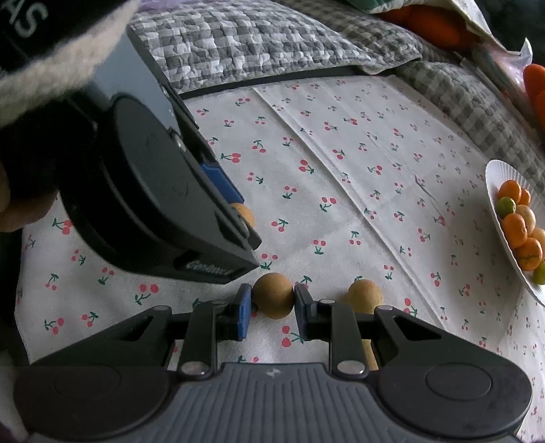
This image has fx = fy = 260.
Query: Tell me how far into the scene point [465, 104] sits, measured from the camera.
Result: 32.5 centimetres.
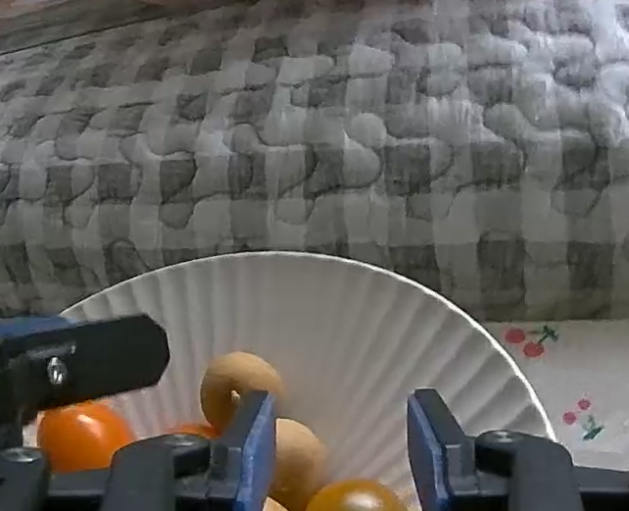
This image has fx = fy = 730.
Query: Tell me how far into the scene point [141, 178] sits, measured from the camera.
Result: 29.0 centimetres.
